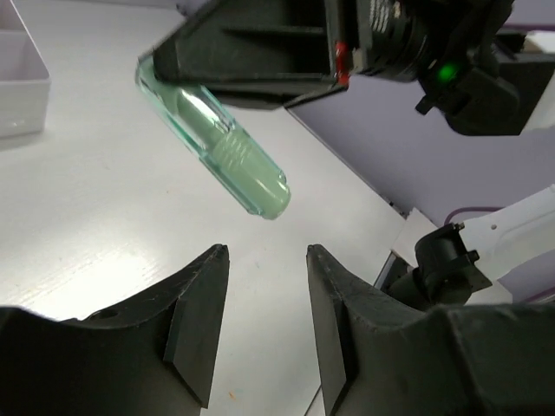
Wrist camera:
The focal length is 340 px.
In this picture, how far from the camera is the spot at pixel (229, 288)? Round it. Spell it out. Thirty-eight centimetres
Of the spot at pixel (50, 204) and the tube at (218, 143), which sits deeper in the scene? The spot at pixel (50, 204)
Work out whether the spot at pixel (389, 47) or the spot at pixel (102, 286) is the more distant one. The spot at pixel (102, 286)
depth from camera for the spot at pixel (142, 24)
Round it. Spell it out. Sixty-five centimetres
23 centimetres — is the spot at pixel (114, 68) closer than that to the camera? No
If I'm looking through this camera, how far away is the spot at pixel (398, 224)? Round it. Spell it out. Sixty-seven centimetres
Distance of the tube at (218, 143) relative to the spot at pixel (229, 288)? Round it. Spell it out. Twenty-seven centimetres
